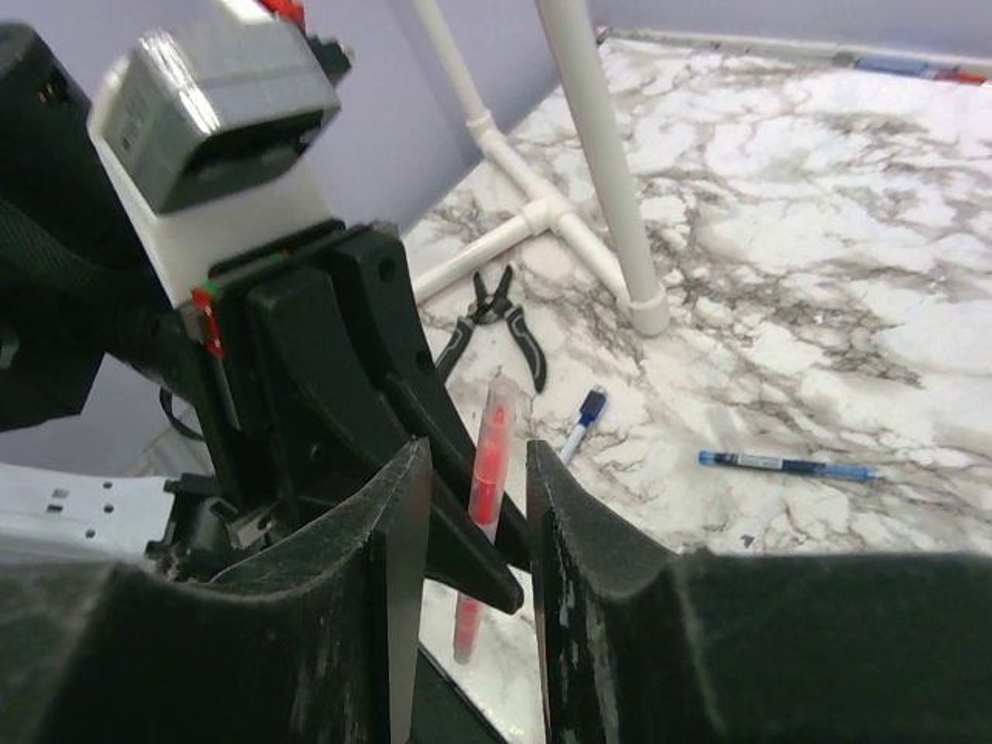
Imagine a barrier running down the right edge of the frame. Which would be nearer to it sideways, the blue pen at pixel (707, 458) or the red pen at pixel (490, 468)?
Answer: the blue pen
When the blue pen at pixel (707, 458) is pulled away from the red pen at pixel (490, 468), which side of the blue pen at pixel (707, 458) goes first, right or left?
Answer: right
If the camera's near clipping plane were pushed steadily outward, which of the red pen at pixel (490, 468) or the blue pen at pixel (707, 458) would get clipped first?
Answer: the red pen
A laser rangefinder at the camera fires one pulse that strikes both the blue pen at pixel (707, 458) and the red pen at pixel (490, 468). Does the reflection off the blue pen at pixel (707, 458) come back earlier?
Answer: no
